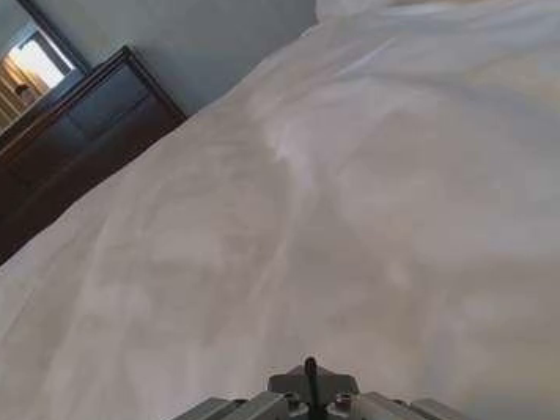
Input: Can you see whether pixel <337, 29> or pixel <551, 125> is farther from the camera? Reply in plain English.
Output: I think pixel <337, 29>.
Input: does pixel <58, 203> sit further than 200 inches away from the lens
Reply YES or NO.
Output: NO
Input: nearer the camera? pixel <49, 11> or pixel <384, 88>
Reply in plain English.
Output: Pixel <384, 88> is closer.
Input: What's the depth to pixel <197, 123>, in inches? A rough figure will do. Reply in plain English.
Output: Somewhere near 46 inches.
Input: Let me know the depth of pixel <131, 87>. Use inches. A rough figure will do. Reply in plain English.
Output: 109 inches or so.
